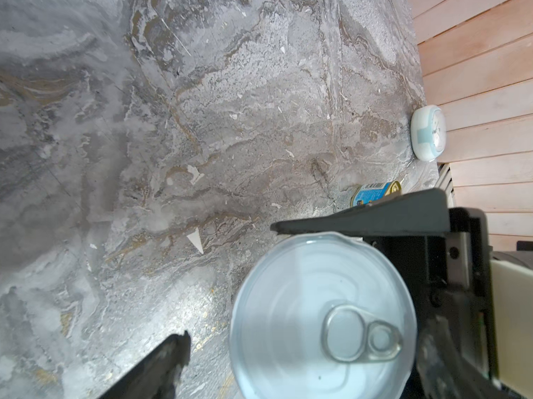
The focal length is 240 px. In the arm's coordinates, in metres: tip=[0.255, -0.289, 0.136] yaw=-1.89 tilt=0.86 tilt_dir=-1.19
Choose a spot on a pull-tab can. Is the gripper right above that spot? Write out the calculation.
Pull-tab can: at (319, 320)
Where the gripper would land: (297, 346)
Error right in the picture ≈ 0.008 m
Error up in the picture ≈ 0.009 m
Picture right, in the arm's axes = (cos(yaw), sin(yaw)) = (cos(-1.89), sin(-1.89)) = (-0.314, -0.949)
Picture up, in the arm's axes = (-sin(yaw), cos(yaw)) = (0.949, -0.314)
Move = error right × picture right + error up × picture up = 0.008 × (-0.314, -0.949) + 0.009 × (0.949, -0.314) = (0.006, -0.010) m
New position = tip + move = (0.255, -0.289) + (0.006, -0.010) = (0.261, -0.299) m
Distance to move = √(0.006² + (-0.010)²) = 0.012 m
Lined up (within 0.02 m)? 0.012 < 0.02, so yes
